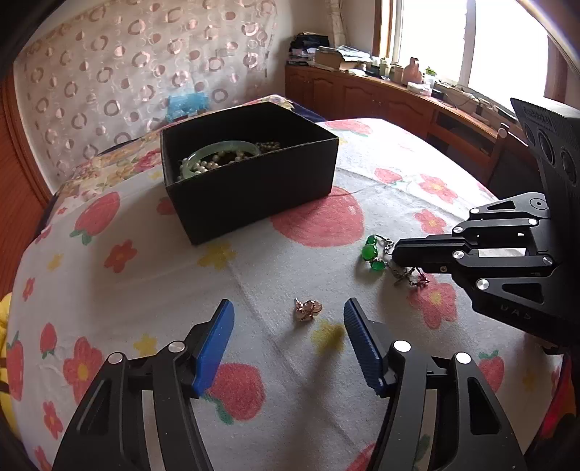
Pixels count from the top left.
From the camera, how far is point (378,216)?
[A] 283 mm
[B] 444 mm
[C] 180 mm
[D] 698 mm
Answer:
C
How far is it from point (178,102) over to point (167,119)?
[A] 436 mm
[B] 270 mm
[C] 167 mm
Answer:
C
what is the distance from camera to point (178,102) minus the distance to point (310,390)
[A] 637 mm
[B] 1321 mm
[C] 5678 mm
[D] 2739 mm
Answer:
B
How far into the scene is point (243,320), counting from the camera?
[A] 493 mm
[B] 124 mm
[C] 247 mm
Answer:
B
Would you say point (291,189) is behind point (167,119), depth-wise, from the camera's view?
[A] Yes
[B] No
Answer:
B
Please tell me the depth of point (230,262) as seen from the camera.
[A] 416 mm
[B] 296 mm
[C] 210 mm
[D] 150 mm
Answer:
D
